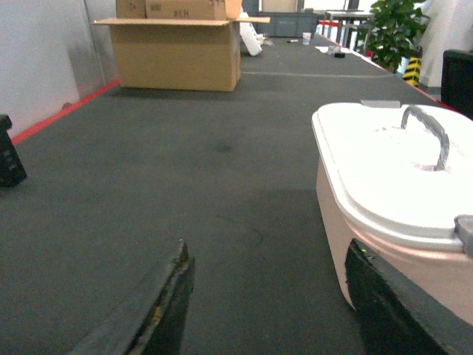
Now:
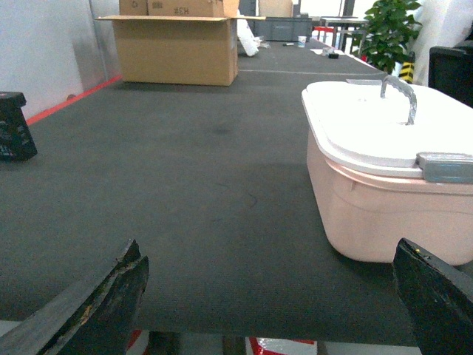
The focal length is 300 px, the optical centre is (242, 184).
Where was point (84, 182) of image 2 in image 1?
[75, 213]
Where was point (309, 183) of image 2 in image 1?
[319, 215]
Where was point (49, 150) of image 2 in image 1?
[39, 172]
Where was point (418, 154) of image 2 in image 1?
[457, 220]
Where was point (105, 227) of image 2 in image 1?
[96, 273]
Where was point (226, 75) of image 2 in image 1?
[228, 80]
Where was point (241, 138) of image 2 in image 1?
[244, 157]
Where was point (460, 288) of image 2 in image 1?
on the gripper
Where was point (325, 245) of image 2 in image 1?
[339, 297]
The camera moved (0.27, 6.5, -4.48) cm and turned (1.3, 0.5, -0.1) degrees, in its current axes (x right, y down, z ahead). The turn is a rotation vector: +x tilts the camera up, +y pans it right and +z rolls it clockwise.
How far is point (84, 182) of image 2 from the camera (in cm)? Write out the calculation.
Match in image 1: (75, 213)
Lens distortion: small
Without the rotation = (75, 213) rotated by (-1.3, -0.5, 0.1) degrees = (71, 220)
Shift in y = 220 - 182 = 38 px
Pixels from centre = 220 - 184 = 36 px
Depth = (focal length * move down - pixels from centre * move ahead) / shift = (300 * 6.5 - 36 * (-4.48)) / 38 = (1950 - (-161.28)) / 38 = 2111.28 / 38 = 55.6 cm
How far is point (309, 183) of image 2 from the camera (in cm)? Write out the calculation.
Match in image 1: (319, 215)
Lens distortion: small
Without the rotation = (319, 215) rotated by (-1.3, -0.5, 0.1) degrees = (316, 222)
Shift in y = 222 - 183 = 39 px
Pixels from centre = 222 - 184 = 38 px
Depth = (focal length * move down - pixels from centre * move ahead) / shift = (300 * 6.5 - 38 * (-4.48)) / 39 = (1950 - (-170.24)) / 39 = 2120.24 / 39 = 54.4 cm
